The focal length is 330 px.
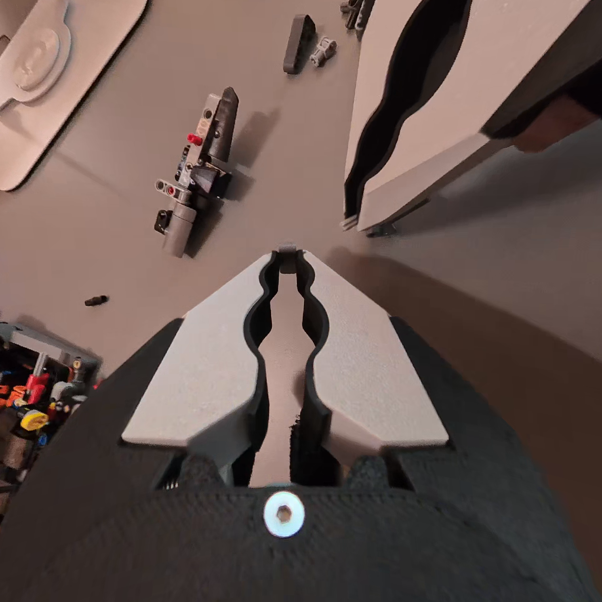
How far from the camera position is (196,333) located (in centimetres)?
8.8

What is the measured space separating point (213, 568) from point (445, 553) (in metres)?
0.03

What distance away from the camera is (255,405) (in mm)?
72

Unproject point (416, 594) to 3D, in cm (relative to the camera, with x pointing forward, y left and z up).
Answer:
(4.4, -1.5, -3.7)

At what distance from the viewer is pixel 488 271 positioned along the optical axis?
0.15 meters

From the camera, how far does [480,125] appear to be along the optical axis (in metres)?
0.08

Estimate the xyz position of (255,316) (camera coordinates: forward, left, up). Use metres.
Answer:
(0.099, 0.014, -0.005)

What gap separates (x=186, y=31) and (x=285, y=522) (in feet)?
1.04

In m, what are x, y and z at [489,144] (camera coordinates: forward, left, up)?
(0.088, -0.050, 0.042)

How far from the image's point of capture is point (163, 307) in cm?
20.7

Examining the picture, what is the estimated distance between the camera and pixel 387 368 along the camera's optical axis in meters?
0.08

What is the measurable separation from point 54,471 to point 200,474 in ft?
0.09

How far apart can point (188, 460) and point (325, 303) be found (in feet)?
0.19

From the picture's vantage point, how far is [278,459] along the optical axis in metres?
0.17

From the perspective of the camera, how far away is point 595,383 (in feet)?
0.43

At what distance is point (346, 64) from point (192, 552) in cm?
23.0

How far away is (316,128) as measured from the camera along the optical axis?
0.621 ft

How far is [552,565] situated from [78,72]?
0.40 m
